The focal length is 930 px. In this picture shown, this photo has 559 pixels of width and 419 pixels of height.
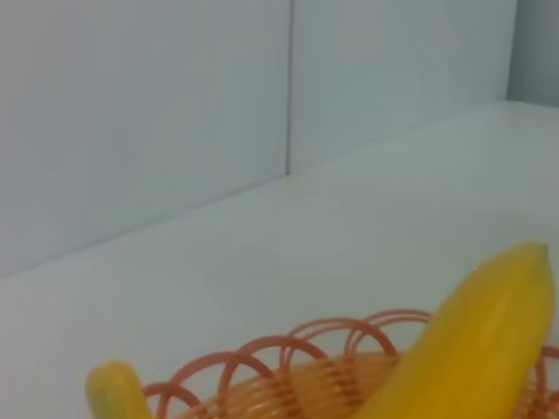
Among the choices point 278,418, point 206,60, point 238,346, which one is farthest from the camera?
point 206,60

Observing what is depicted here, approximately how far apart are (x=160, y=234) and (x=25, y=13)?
6.07 inches

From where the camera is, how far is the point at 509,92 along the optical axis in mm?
951

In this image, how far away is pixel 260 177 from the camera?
0.646 meters

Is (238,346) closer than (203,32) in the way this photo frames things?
Yes

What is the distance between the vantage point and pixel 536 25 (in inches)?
36.34

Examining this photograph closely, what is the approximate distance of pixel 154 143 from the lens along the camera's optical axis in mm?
554

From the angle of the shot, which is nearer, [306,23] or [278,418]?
[278,418]

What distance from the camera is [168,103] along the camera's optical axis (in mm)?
556

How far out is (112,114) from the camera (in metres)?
0.522

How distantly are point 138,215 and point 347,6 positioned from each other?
23.6 centimetres

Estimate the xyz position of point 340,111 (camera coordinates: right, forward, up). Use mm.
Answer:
(46, 708, 74)

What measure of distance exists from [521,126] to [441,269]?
348 mm

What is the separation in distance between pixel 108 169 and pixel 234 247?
8.4 cm

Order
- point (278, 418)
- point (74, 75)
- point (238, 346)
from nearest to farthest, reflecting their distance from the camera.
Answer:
point (278, 418)
point (238, 346)
point (74, 75)

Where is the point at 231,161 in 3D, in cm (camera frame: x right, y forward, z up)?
(-3.2, 61.6, 3.1)

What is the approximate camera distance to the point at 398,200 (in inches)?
24.74

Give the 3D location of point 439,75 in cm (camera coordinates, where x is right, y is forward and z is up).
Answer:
(13.9, 82.1, 11.6)

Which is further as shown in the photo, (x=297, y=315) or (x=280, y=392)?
(x=297, y=315)

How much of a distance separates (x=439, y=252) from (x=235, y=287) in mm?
128

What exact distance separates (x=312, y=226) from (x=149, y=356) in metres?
0.188

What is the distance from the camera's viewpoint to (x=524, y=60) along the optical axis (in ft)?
3.078

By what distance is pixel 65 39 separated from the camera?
19.05 inches
